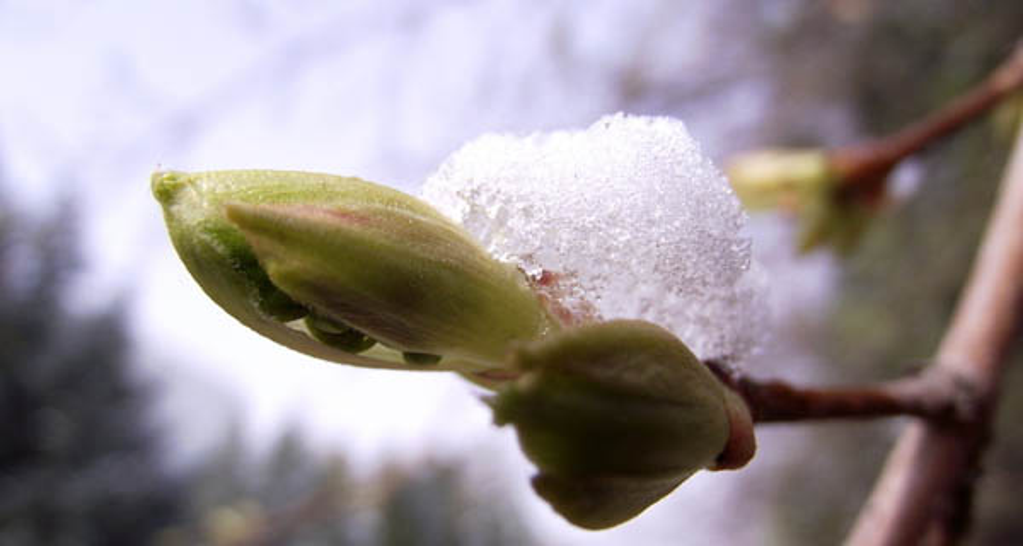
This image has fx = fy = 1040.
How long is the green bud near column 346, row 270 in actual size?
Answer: 1.8 centimeters
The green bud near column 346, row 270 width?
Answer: 0.8 centimeters
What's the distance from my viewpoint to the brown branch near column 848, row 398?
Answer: 6.3 centimeters
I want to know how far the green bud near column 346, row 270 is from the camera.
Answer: 4.4 centimeters
